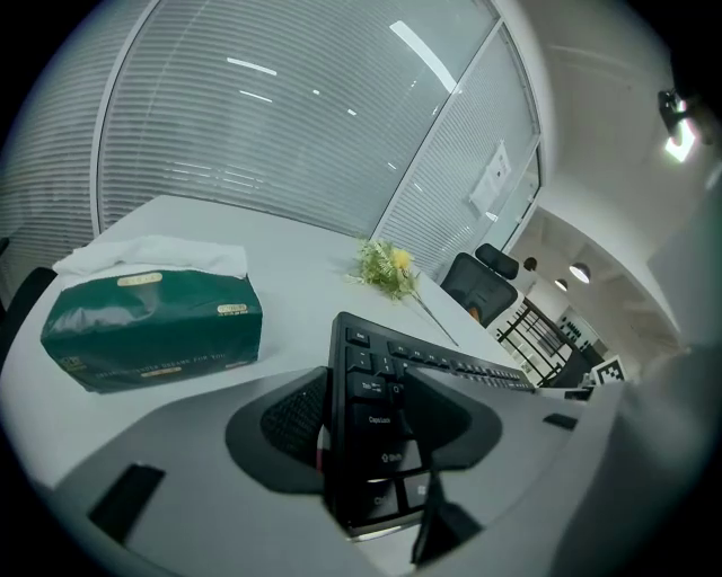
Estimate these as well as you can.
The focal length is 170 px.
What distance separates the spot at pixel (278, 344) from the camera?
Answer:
Roughly 168 millimeters.
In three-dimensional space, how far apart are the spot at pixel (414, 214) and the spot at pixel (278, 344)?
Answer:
I'd say 820 millimeters.
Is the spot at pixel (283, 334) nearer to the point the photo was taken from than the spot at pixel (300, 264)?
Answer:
yep
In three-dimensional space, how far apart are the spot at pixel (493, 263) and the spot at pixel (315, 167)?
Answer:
My estimate is 1257 millimeters.
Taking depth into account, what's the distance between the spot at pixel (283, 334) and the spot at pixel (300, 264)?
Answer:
Looks like 180 millimeters.
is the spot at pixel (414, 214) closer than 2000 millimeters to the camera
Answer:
yep
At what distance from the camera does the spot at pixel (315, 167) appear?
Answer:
It's about 463 millimeters away.
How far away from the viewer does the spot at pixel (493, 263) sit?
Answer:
1046 millimeters.
